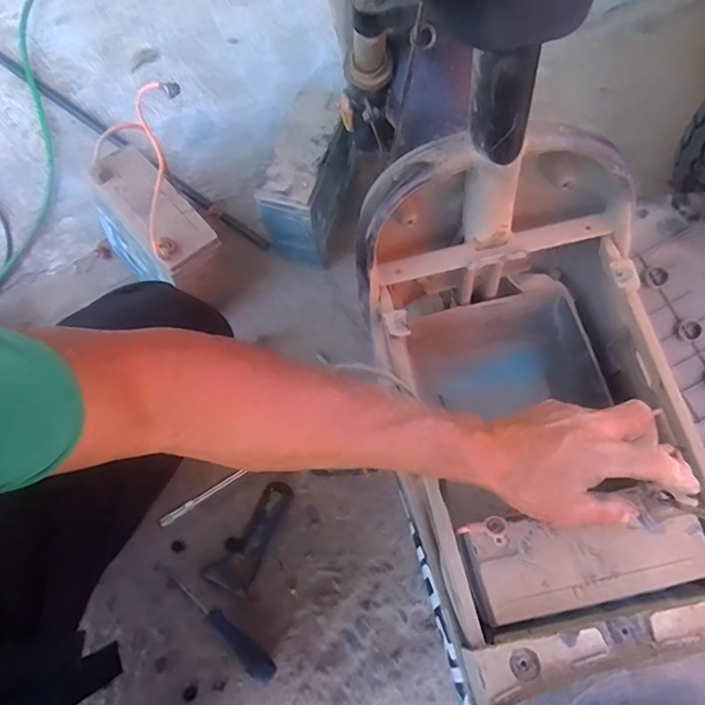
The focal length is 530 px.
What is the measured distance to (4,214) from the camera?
77.3 centimetres

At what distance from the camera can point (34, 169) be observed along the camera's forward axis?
80.3 cm

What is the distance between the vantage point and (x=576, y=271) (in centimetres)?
63.3

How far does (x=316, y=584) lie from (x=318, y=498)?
0.351 feet

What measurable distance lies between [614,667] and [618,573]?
6.6 cm

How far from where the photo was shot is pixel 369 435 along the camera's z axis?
361mm

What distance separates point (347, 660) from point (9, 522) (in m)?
0.431

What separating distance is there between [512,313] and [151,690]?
0.612 m

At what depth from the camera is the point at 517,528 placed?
1.395 feet

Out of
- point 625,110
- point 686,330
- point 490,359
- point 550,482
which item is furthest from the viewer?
point 625,110

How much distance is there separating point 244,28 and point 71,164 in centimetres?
36.0

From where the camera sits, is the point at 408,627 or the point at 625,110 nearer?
the point at 408,627

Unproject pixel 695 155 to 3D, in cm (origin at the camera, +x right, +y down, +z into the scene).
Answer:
(43.5, -25.0, 67.5)

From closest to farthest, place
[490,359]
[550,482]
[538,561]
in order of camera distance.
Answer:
[550,482], [538,561], [490,359]

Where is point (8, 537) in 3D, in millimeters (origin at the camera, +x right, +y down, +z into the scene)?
(-250, 135, 387)

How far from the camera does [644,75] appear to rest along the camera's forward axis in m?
0.978

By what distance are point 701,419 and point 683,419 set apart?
334mm

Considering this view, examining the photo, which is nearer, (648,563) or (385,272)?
(648,563)

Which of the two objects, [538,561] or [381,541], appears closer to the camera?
[538,561]

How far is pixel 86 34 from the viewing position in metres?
0.852

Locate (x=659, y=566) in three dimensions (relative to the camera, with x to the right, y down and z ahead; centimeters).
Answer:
(23.4, 16.4, 40.6)

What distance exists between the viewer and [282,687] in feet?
2.070

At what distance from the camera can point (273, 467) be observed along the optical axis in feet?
1.197
